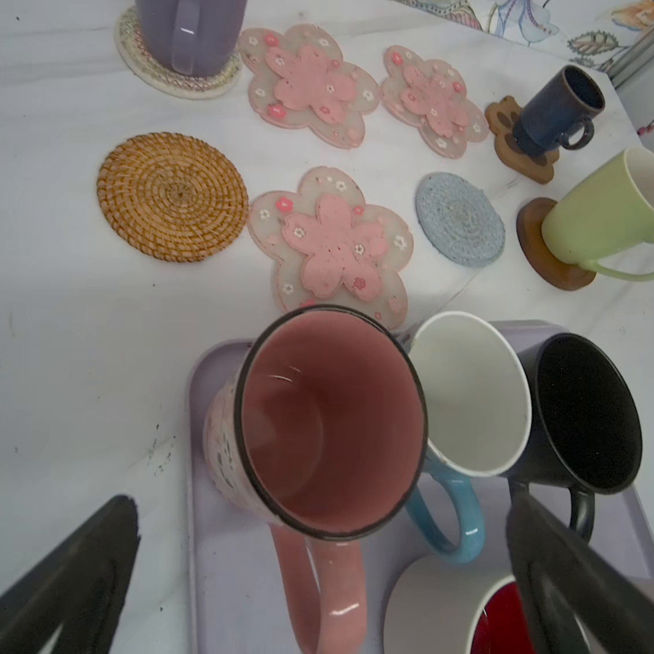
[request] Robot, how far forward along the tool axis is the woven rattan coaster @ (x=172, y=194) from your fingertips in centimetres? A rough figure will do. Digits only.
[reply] 24
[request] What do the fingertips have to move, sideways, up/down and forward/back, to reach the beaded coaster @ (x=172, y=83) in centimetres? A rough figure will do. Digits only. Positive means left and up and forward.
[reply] 12, 9, 32
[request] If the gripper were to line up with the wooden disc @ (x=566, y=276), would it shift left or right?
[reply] right
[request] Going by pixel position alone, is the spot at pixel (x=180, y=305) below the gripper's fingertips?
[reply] no
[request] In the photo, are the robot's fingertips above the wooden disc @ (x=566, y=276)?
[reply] no
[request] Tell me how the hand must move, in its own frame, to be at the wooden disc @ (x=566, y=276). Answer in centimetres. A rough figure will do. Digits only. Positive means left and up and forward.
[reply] -28, -9, 33
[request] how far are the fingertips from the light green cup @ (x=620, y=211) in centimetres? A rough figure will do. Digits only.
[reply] 41
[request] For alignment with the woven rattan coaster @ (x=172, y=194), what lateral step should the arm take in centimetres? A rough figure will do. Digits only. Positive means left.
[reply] 11
